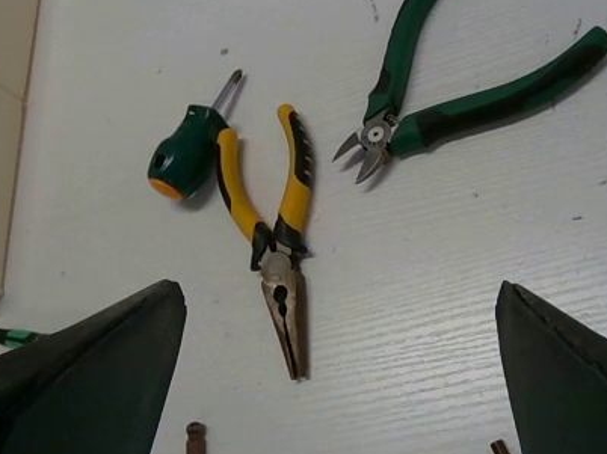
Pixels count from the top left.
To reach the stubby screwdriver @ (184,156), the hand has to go left.
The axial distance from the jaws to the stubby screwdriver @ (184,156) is eighteen centimetres.
